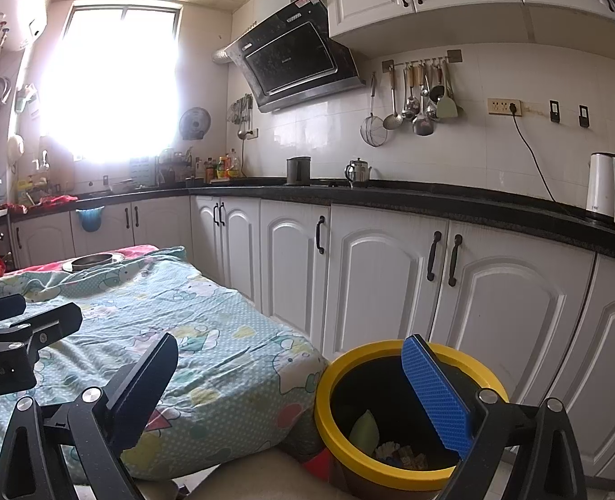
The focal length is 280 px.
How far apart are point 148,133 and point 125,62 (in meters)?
0.757

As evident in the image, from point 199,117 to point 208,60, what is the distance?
63.7 centimetres

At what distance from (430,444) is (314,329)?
685 mm

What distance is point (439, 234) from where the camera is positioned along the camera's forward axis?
630 millimetres

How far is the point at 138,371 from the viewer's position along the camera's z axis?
0.243ft

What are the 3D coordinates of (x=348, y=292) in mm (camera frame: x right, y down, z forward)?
(134, 135, 883)

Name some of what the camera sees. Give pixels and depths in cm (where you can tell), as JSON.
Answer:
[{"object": "white kettle", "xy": [606, 187]}, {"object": "yellow-rimmed trash bin", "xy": [405, 420], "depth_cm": 41.7}]

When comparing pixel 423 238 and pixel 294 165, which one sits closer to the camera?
pixel 423 238

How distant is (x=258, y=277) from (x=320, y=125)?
3.203 ft

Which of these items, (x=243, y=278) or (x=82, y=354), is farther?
(x=243, y=278)

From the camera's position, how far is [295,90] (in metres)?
1.529

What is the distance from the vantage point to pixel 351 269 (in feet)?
2.831

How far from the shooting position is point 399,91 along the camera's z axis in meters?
1.151

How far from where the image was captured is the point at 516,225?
1.553 ft

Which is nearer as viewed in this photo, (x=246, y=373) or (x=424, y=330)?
(x=246, y=373)

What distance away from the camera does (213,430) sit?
0.694 feet

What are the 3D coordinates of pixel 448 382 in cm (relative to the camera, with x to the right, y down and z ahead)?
(4.8, 4.4, 7.6)

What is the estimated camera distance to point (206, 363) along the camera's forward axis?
285 mm
